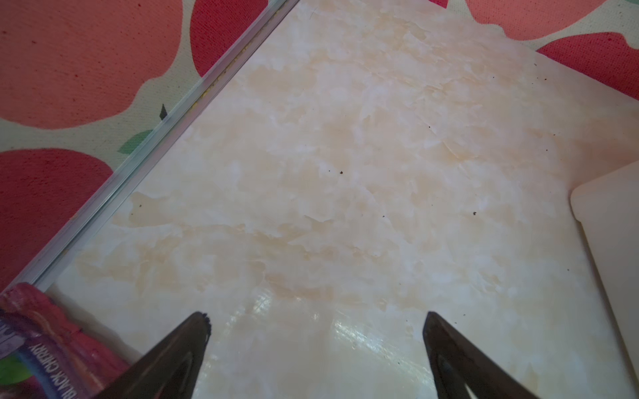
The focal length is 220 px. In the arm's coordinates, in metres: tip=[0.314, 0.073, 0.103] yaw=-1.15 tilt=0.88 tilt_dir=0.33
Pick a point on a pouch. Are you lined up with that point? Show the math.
Pouch: pixel (52, 353)
Where the gripper would land if it went straight down: (299, 312)
Error right in the picture ≈ -0.146 m
Error up in the picture ≈ -0.017 m
Picture right, in the arm's axes = (cos(yaw), sin(yaw)) = (cos(-1.15), sin(-1.15)) = (0.408, -0.913)
Picture up, in the arm's axes = (-sin(yaw), cos(yaw)) = (0.913, 0.408)
Move = error right · picture right + error up · picture up = -0.146 · (0.408, -0.913) + (-0.017) · (0.913, 0.408) = (-0.075, 0.126) m
Goal = tip + move = (0.314, 0.073) + (-0.075, 0.126) = (0.239, 0.199) m
Distance to move = √((-0.075)² + 0.126²) = 0.147 m
Lined up (within 0.02 m)? 0.147 ≥ 0.02, so no
